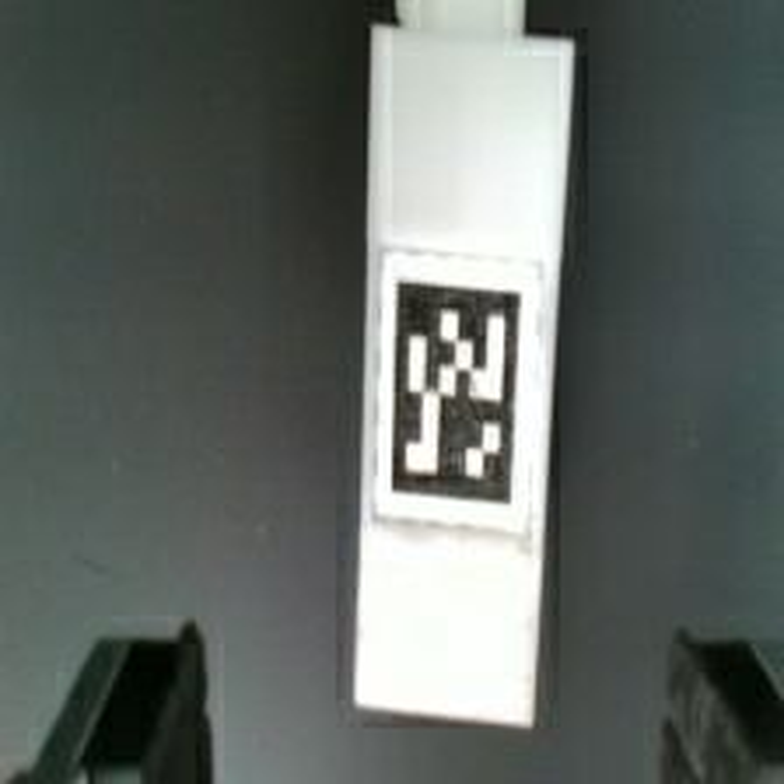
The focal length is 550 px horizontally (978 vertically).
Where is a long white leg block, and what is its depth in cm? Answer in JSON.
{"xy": [470, 134], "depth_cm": 8.8}
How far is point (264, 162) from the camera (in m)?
0.119
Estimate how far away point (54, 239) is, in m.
0.122
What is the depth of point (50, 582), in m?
0.130
